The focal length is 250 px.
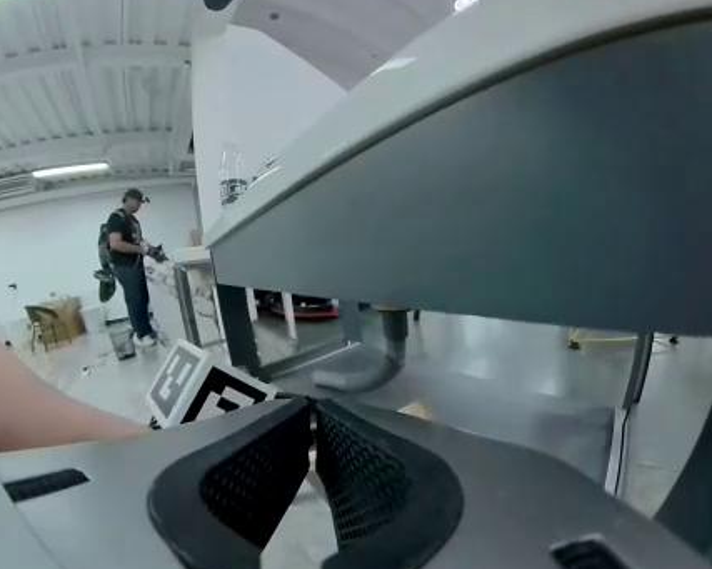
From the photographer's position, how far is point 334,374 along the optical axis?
484 mm

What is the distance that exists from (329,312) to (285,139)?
7.100 ft

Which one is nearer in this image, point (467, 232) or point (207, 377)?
point (467, 232)

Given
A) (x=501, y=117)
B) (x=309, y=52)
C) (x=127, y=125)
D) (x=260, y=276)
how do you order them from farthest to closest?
(x=309, y=52) → (x=127, y=125) → (x=260, y=276) → (x=501, y=117)

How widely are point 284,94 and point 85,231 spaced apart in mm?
3791

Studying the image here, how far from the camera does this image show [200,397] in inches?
5.89

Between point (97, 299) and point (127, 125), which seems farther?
point (97, 299)

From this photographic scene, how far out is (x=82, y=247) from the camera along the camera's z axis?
260.2 cm

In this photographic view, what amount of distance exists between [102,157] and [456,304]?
14.180 feet

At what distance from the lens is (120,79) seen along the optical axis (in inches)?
53.66

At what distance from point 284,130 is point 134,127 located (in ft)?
6.747

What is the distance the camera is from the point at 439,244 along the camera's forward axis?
0.099m

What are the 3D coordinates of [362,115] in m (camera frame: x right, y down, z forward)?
(0.005, -0.078, 0.105)

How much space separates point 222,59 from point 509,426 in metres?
2.433

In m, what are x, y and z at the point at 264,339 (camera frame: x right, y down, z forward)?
(-0.455, 0.283, 1.198)

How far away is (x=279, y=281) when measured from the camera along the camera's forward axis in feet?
0.731

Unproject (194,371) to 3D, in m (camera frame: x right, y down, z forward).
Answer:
(-0.114, 0.064, 0.154)

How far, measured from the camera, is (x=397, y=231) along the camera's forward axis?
11.3 cm

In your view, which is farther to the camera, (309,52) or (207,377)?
(309,52)

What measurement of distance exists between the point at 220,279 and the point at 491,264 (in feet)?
1.512

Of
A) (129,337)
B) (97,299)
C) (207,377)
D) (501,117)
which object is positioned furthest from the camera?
(97,299)

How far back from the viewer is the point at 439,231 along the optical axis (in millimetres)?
98

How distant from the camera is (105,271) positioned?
1.861m
